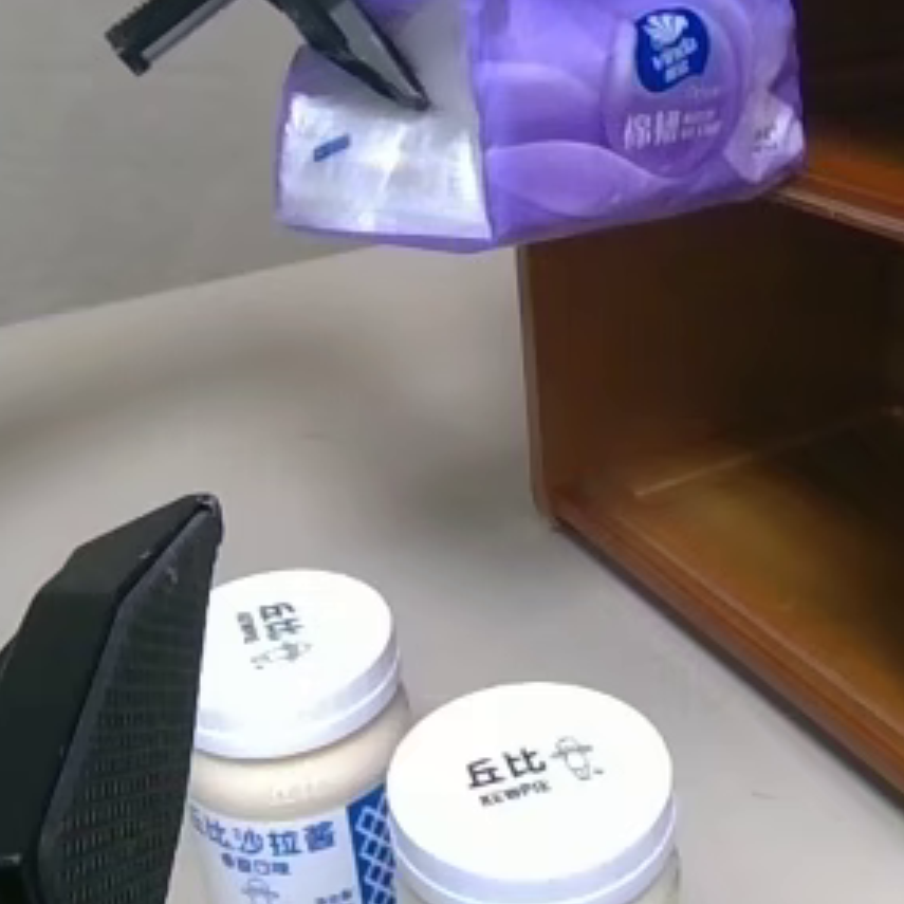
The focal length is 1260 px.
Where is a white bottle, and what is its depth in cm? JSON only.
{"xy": [531, 791], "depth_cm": 23.6}
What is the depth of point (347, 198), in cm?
31.4
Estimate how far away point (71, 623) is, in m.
0.084
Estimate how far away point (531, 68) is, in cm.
28.1
